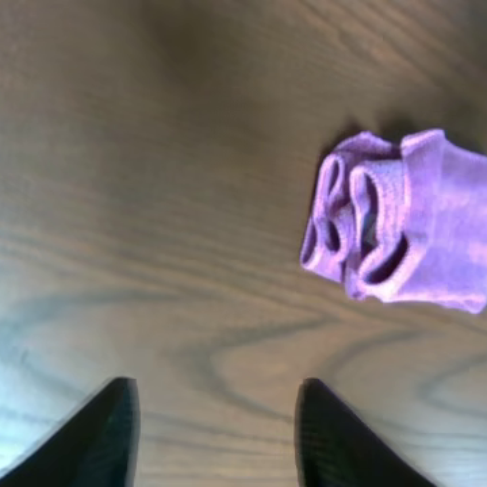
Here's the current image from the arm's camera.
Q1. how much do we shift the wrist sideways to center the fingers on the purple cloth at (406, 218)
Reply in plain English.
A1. The side offset from the fingertips to the purple cloth at (406, 218) works out to 12.4 cm right.

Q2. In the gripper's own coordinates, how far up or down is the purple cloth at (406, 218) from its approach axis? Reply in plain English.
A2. The gripper's vertical error to the purple cloth at (406, 218), expressed in its own frame, is 3.5 cm down.

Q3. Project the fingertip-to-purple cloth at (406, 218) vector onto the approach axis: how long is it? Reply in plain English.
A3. The gripper's remaining advance to be level with the purple cloth at (406, 218) is 18.8 cm.

